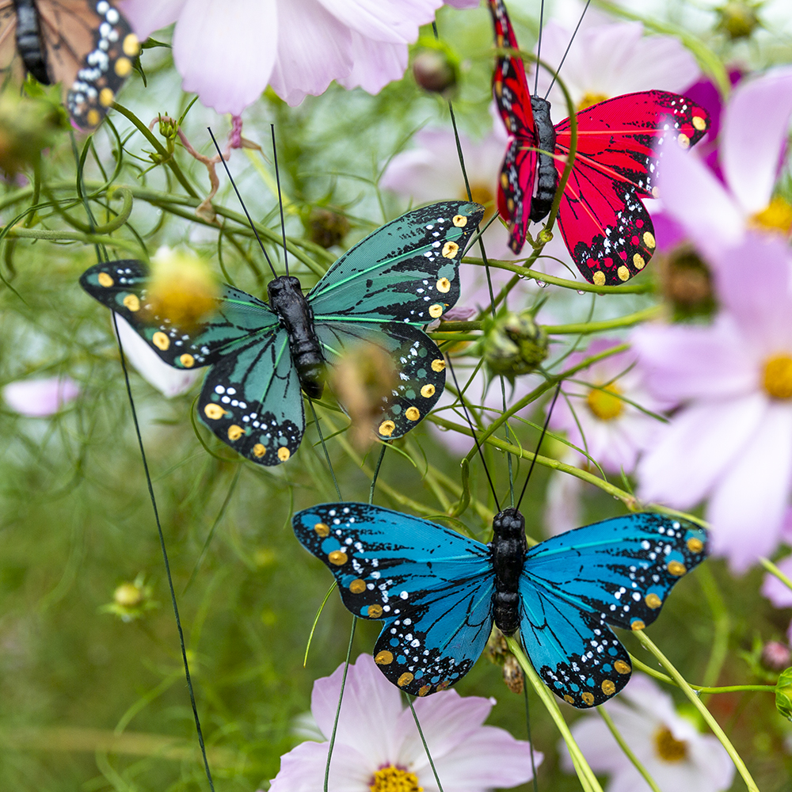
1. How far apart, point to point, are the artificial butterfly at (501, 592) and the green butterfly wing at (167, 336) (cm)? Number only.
8.5
